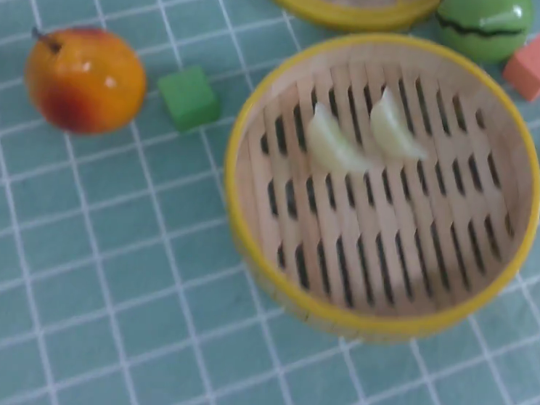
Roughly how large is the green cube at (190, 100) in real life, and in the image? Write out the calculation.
Physical span: about 4.2 cm
Edge pixels: (178, 72), (201, 124)
Span in pixels = sqrt((201 - 178)^2 + (124 - 72)^2) = 57 px
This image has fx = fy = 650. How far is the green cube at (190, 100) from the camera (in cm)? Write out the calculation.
Distance from the camera = focal length * physical span / span in pixels = 650 * 4.2 / 57 = 47.9 cm
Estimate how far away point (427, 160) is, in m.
0.491
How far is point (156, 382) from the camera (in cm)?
44.2
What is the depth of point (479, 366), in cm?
46.5
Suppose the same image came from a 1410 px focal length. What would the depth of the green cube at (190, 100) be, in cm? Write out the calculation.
Distance from the camera = focal length * physical span / span in pixels = 1410 * 4.2 / 57 = 103.9 cm
